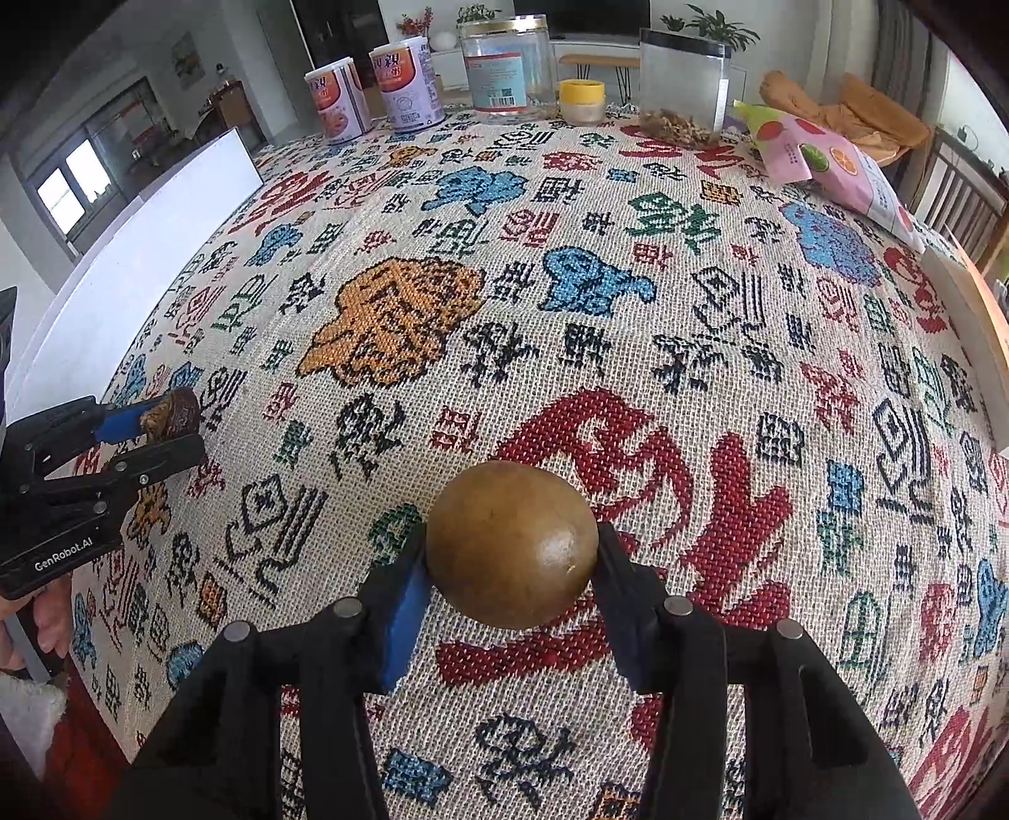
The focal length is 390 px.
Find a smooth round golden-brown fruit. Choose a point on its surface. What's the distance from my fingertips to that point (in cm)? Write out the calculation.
Where the fingertips would meet: pixel (512, 541), depth: about 12.9 cm
Smooth round golden-brown fruit: pixel (513, 536), depth: about 9.1 cm
Forward = object depth - fingertip depth = 9.1 - 12.9 = -3.8 cm
Right of the fingertips: about 0.0 cm
Down from the fingertips: about -1.2 cm
Straight-line distance = sqrt(forward^2 + right^2 + down^2) = sqrt((-3.8)^2 + 0.0^2 + (-1.2)^2) = 4.0 cm
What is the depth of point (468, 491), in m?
0.099
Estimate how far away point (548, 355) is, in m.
0.157
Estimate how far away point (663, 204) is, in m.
0.210
